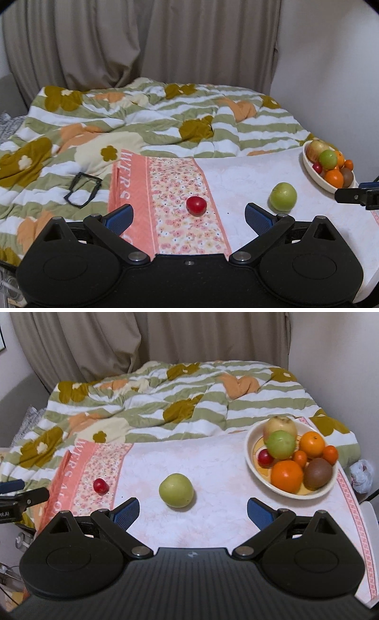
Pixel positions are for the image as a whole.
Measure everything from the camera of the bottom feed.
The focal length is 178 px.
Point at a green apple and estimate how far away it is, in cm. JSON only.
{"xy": [176, 489], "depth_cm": 26.5}
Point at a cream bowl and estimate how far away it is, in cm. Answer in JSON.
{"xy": [250, 460], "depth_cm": 30.5}
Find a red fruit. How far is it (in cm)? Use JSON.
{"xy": [100, 485], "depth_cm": 31.6}
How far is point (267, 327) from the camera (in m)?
0.996
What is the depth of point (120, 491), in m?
0.325
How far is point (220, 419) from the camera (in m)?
0.686
